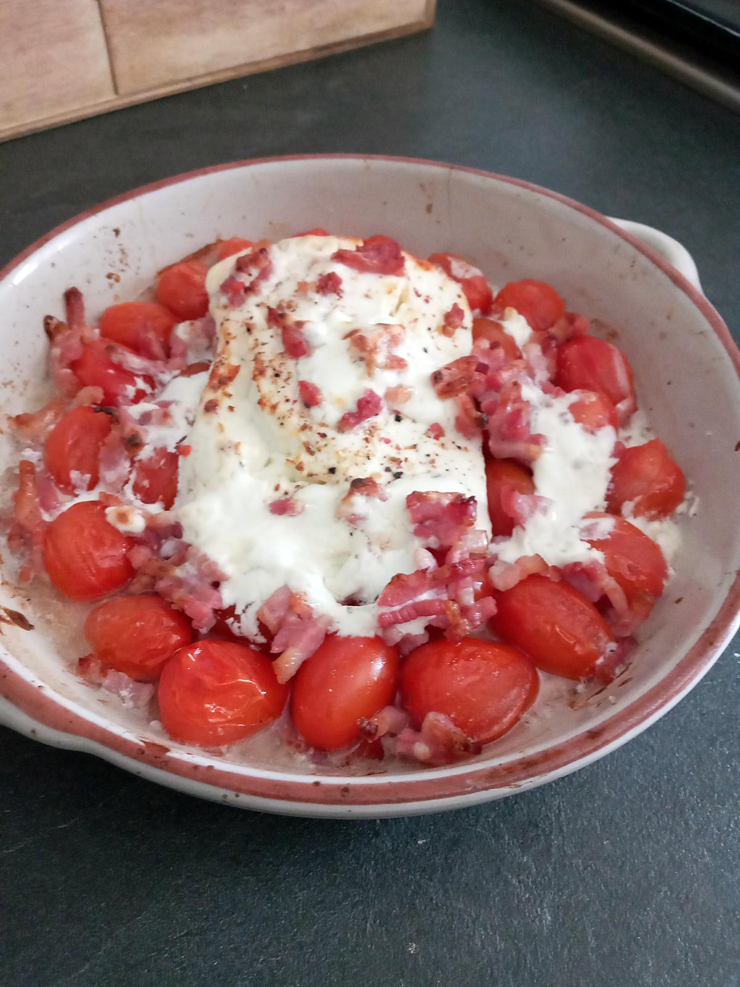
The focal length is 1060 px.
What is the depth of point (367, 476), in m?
0.283
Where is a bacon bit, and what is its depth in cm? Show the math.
Location: (436, 743)
Edges: (396, 740), (481, 745)
Apparent size = √((481 - 396)² + (745 - 740)²) = 85 px
Actual size ≈ 2.0 cm
Depth = focal length · actual size / apparent size = 1060 · 2.0 / 85 = 24.9 cm
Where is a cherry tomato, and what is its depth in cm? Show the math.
Location: (470, 685)
Edges: (401, 676), (536, 693)
Apparent size = √((536 - 401)² + (693 - 676)²) = 136 px
Actual size ≈ 3.3 cm
Depth = focal length · actual size / apparent size = 1060 · 3.3 / 136 = 25.7 cm
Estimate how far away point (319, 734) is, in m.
0.257
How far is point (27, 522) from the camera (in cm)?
29.3
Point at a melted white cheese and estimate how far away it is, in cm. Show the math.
Location: (309, 441)
Edges: (253, 631), (356, 243)
Apparent size = √((356 - 253)² + (631 - 243)²) = 401 px
Actual size ≈ 11.0 cm
Depth = focal length · actual size / apparent size = 1060 · 11.0 / 401 = 29.1 cm
